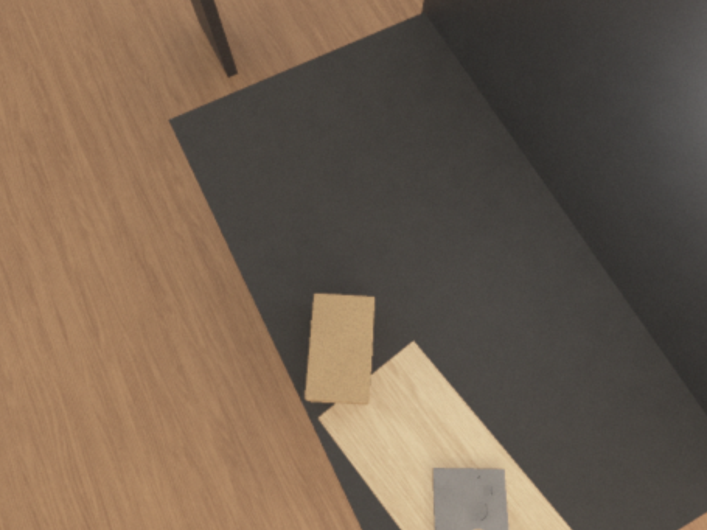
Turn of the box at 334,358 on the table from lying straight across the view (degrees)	86
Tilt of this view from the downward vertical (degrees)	20
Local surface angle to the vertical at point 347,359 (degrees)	90
